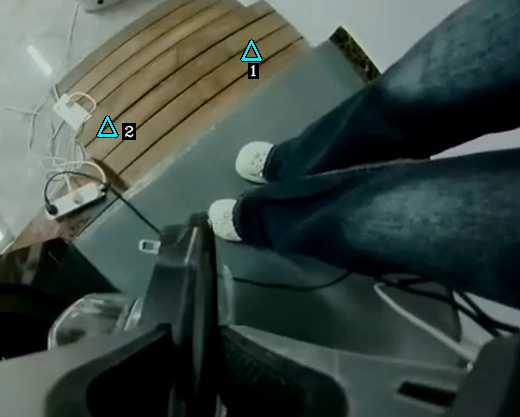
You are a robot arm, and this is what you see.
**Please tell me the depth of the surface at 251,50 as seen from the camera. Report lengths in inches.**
30.6

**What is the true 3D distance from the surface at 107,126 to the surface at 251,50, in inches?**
24.8

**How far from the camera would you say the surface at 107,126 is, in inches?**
24.6

